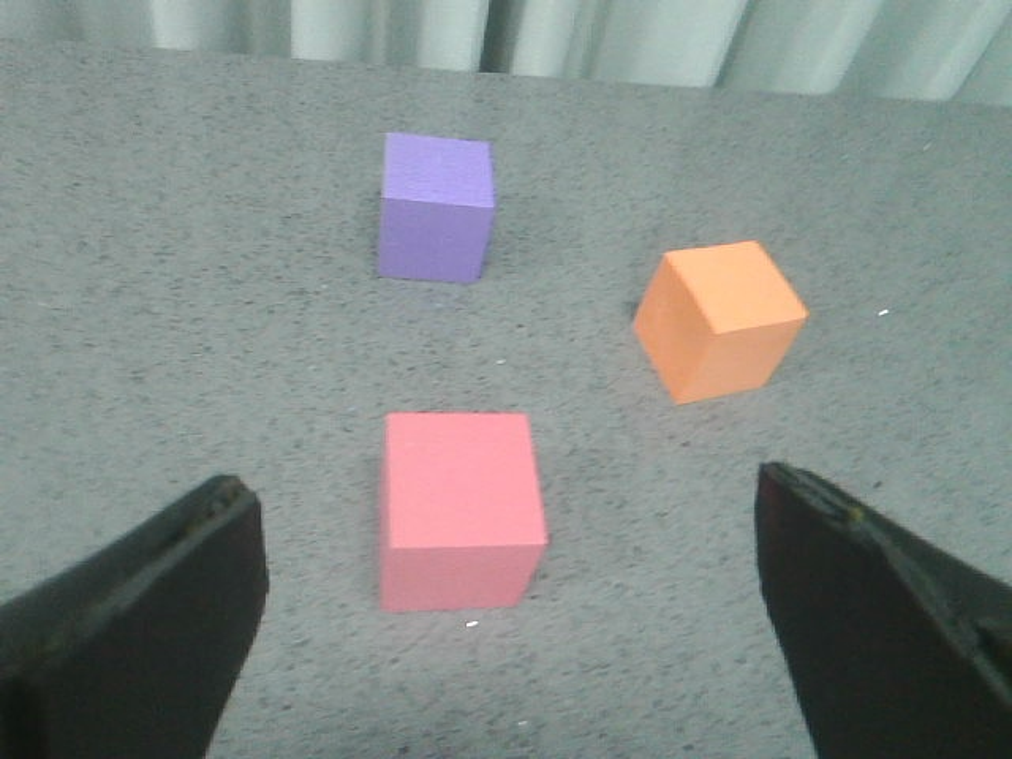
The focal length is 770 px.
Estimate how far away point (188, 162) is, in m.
0.491
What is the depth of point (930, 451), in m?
0.441
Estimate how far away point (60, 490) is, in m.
0.338
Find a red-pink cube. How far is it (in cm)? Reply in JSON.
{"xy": [462, 514], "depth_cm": 29.7}
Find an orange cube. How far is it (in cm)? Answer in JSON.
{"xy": [718, 317], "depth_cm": 39.5}
